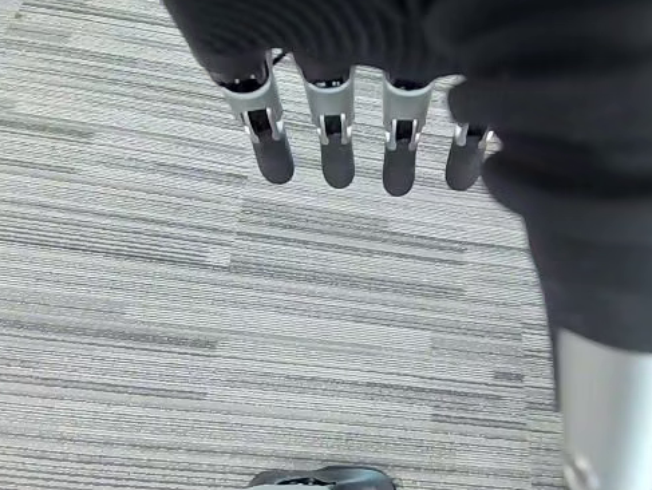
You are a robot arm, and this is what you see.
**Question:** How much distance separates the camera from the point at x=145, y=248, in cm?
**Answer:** 54.4 cm

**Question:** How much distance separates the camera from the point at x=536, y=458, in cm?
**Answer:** 48.8 cm

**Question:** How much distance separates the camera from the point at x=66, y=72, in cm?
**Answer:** 63.0 cm

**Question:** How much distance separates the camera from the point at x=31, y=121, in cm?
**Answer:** 59.9 cm

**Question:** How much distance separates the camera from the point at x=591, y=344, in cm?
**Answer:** 6.0 cm

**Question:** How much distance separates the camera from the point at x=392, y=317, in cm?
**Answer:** 53.3 cm

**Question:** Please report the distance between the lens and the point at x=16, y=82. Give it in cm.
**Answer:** 61.9 cm

